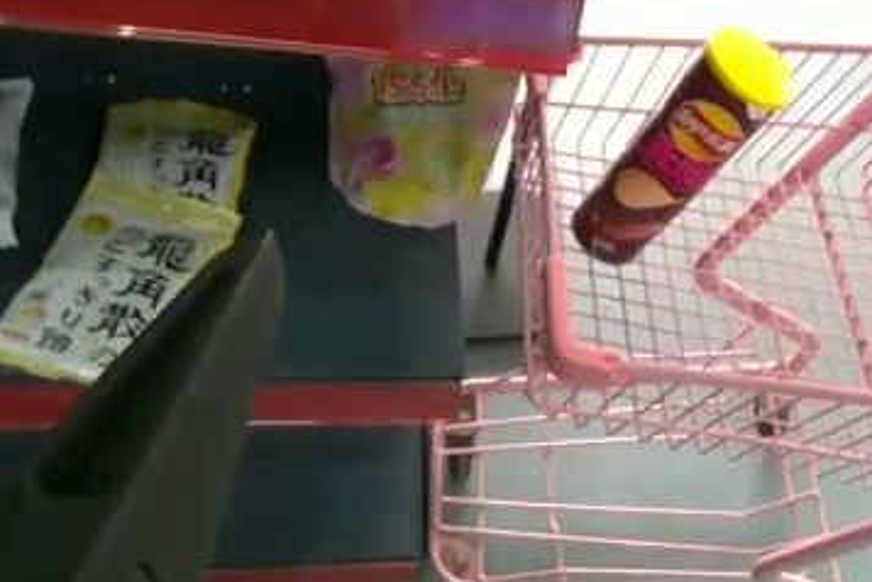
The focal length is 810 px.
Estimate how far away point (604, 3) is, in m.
1.95
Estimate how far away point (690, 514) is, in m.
1.21
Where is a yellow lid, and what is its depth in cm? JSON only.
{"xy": [748, 69], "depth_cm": 52.0}
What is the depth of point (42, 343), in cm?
61.1
